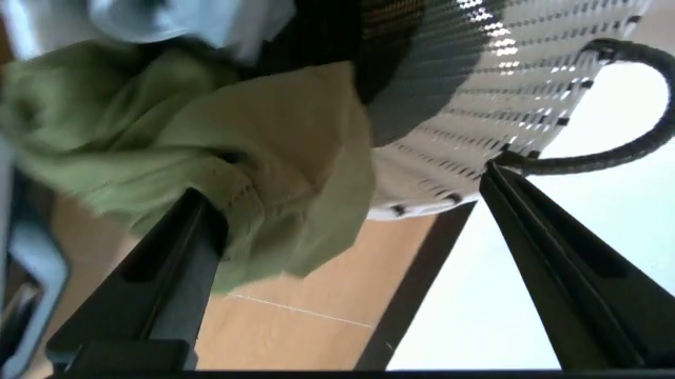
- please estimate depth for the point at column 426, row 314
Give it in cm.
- 89.3 cm
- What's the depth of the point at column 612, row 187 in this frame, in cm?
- 65.5 cm
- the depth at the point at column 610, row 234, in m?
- 0.630 m
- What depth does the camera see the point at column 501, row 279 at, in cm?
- 76.8 cm
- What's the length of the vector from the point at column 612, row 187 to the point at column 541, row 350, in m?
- 0.341 m
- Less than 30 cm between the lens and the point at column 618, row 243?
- Nope
